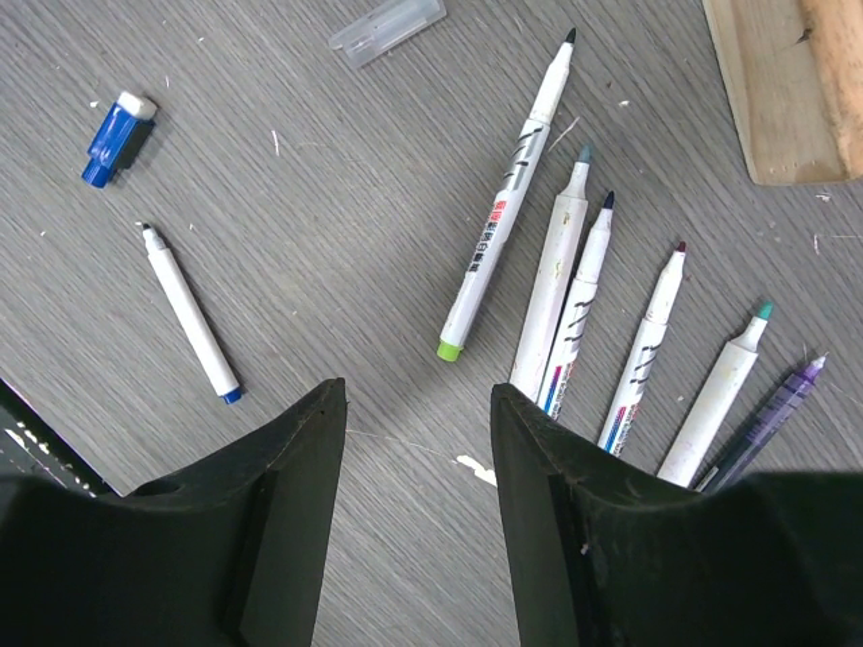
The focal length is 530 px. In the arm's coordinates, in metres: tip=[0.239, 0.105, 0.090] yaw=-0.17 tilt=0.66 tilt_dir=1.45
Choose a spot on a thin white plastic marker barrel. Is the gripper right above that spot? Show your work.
Thin white plastic marker barrel: at (738, 356)
Spot straight below the gripper: (426, 331)
Offset right in the picture: about 0.127 m
Offset up in the picture: about -0.008 m
Picture right, in the arm's axes = (cos(yaw), sin(yaw)) = (cos(-0.17), sin(-0.17)) = (0.986, -0.169)
Picture up, in the arm's axes = (-sin(yaw), cos(yaw)) = (0.169, 0.986)
Move = offset right * picture right + offset up * picture up = 0.127 * (0.986, -0.169) + (-0.008) * (0.169, 0.986) = (0.124, -0.029) m
Target = tip + move = (0.239, 0.105) + (0.124, -0.029) = (0.363, 0.076) m
Length of the move = sqrt(0.124^2 + (-0.029)^2) = 0.127 m
Lined up (within 0.02 m)? 0.127 >= 0.02, so no
